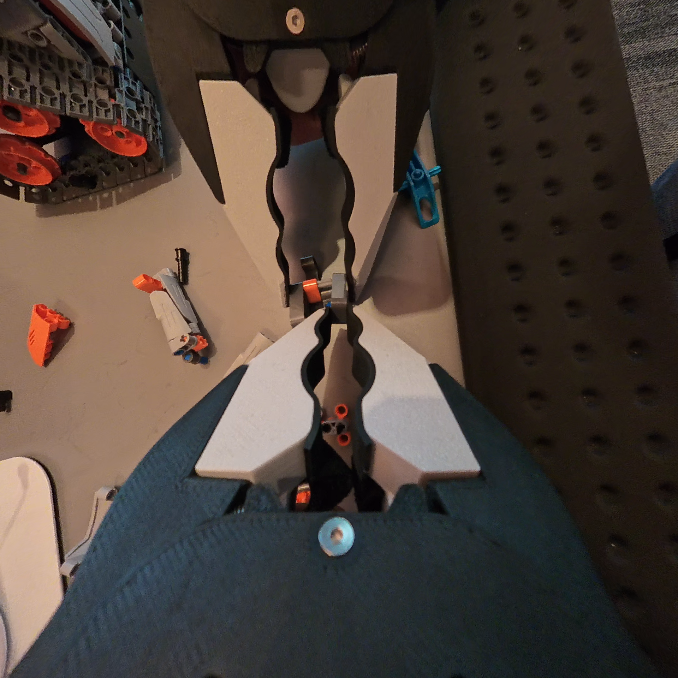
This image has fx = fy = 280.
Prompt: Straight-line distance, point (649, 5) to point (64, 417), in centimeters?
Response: 178.0cm.

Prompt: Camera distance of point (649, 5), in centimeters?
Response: 90.8cm.

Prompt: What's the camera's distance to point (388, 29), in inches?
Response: 3.8in.

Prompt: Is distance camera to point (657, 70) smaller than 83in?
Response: Yes.

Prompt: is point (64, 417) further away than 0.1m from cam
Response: Yes.

